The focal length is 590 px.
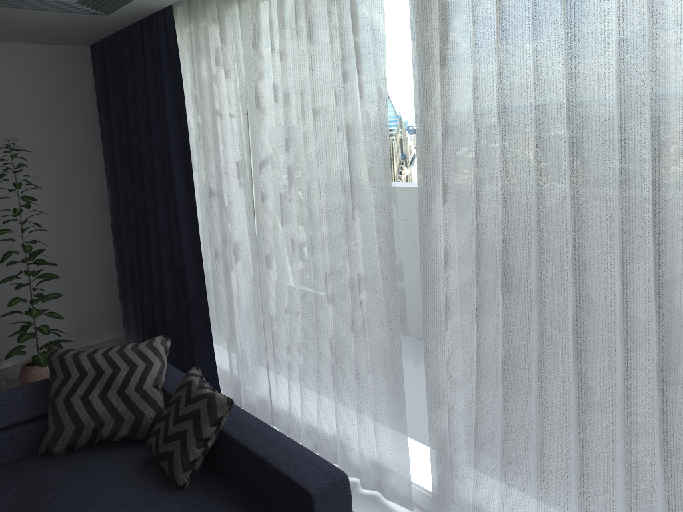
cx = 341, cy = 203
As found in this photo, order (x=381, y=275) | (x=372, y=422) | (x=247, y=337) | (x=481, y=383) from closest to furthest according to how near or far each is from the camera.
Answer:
(x=481, y=383)
(x=381, y=275)
(x=372, y=422)
(x=247, y=337)

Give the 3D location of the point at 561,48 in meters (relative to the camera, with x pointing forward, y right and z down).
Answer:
(1.80, 0.67, -0.47)

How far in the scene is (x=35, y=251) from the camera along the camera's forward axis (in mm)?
4212

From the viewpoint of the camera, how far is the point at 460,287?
2156 mm

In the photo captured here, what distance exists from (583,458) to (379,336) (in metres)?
1.02

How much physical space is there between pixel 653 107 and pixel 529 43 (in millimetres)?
475

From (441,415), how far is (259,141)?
1.61m

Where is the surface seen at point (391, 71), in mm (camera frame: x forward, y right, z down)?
(2523, 213, -565)

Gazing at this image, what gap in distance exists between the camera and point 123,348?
2.92 meters

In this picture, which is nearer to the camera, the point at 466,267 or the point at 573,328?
the point at 573,328

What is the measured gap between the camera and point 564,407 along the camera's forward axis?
6.35 ft

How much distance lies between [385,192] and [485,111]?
24.6 inches

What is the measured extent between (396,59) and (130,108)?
2.49 metres

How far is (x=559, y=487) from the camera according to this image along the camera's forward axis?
1.97 m

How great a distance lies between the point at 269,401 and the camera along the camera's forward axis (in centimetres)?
345

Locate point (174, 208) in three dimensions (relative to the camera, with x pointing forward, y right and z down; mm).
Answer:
(3980, -1129, 33)

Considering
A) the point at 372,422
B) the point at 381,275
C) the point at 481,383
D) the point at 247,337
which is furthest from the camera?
the point at 247,337

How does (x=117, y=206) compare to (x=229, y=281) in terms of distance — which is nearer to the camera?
(x=229, y=281)

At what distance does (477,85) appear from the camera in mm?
1992

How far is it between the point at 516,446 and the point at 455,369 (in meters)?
0.33

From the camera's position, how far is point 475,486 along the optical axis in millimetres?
2209

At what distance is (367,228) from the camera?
2.60 metres

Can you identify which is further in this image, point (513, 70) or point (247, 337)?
point (247, 337)
